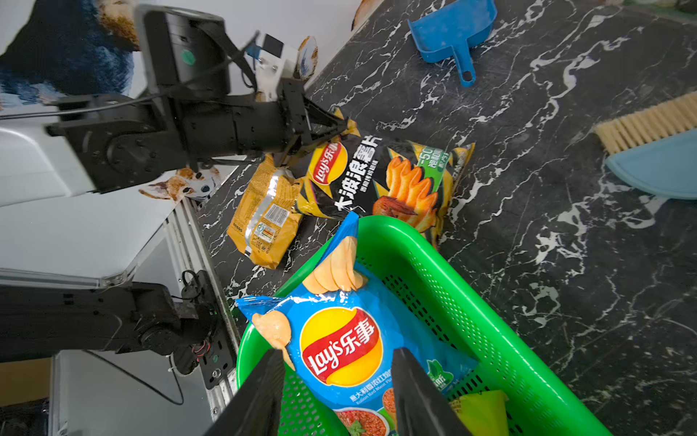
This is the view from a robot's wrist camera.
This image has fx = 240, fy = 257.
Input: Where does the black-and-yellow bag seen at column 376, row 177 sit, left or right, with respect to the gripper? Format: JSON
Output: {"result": "right"}
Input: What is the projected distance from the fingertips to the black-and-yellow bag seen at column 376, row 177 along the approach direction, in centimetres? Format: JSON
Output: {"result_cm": 25.2}
